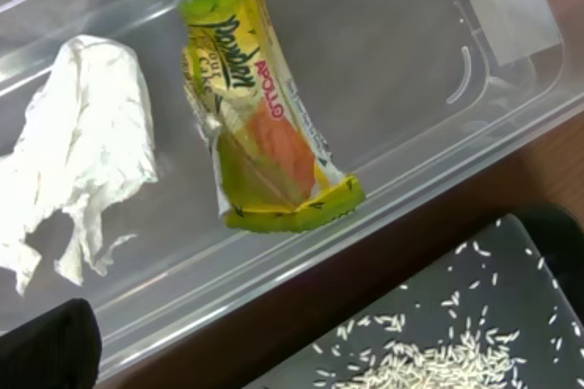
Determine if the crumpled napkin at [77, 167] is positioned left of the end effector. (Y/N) Y
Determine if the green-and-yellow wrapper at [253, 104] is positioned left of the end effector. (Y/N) Y
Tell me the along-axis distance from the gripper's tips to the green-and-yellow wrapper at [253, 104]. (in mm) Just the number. 123
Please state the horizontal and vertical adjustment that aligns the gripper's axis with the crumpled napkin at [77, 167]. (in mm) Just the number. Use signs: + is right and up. (-111, -22)
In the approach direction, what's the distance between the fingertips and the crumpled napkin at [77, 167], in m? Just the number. 0.120
